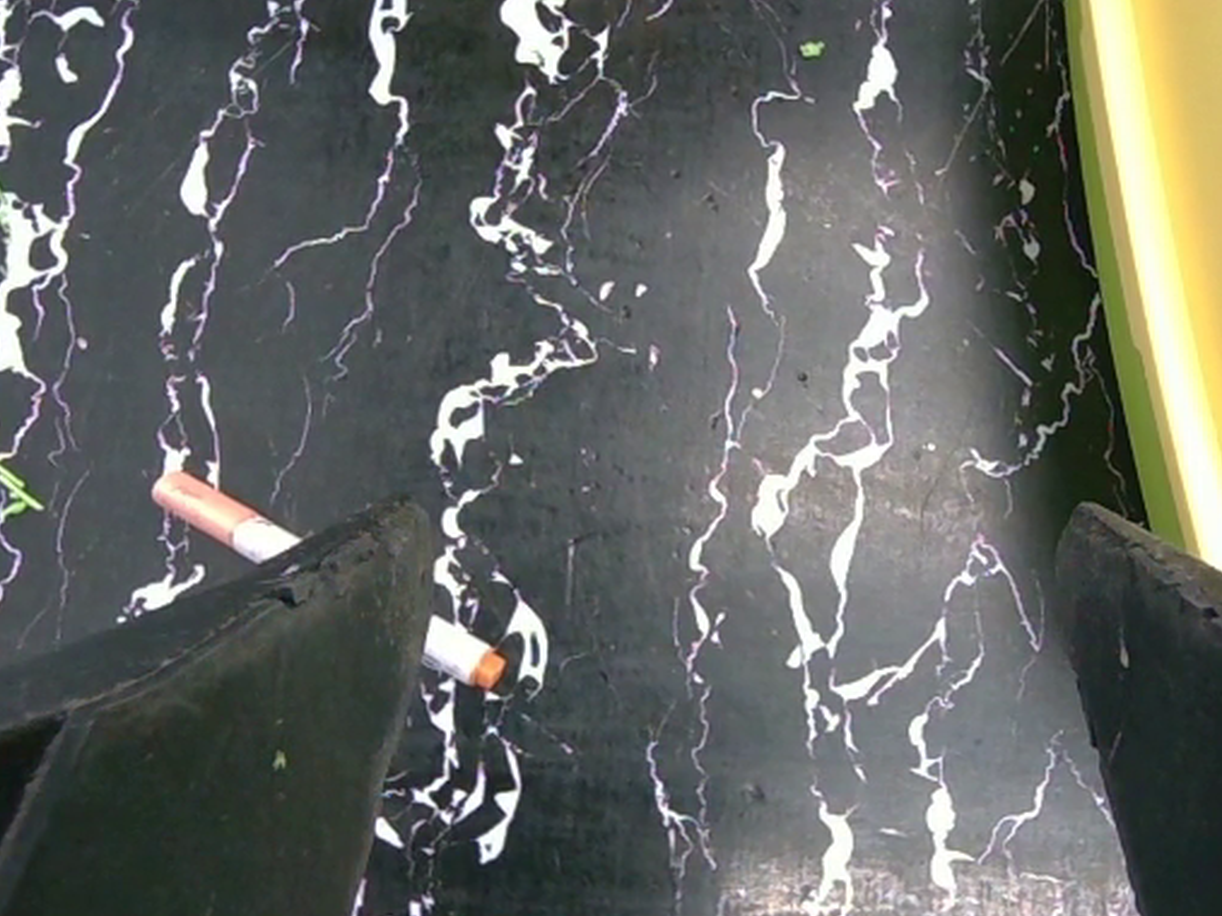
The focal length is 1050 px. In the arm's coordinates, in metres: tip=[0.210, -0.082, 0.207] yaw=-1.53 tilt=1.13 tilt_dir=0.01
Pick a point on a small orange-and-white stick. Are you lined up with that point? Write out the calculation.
Small orange-and-white stick: at (220, 514)
Spot straight below the gripper: (702, 609)
Offset right in the picture: about -0.152 m
Offset up in the picture: about 0.026 m
Picture right, in the arm's axes = (cos(yaw), sin(yaw)) = (cos(-1.53), sin(-1.53)) = (0.041, -0.999)
Picture up, in the arm's axes = (-sin(yaw), cos(yaw)) = (0.999, 0.041)
Move = offset right * picture right + offset up * picture up = -0.152 * (0.041, -0.999) + 0.026 * (0.999, 0.041) = (0.020, 0.153) m
Target = tip + move = (0.210, -0.082) + (0.020, 0.153) = (0.230, 0.071) m
Distance to move = sqrt(0.020^2 + 0.153^2) = 0.154 m
Lined up (within 0.02 m)? 0.154 >= 0.02, so no
